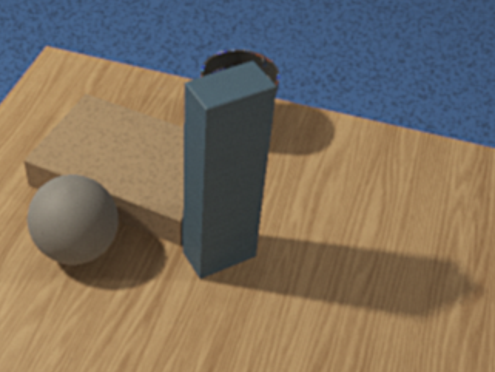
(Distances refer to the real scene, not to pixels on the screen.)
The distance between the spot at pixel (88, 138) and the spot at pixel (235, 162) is 17.8 centimeters.
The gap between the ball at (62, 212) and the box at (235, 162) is 4.9 centimeters.
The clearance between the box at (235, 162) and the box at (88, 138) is 0.7 centimeters.
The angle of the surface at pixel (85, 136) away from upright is 90 deg.
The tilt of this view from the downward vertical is 44 deg.
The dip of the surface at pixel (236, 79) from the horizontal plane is 0 deg.
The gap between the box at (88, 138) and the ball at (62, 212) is 0.4 centimeters.
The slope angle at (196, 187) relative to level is 90 deg.
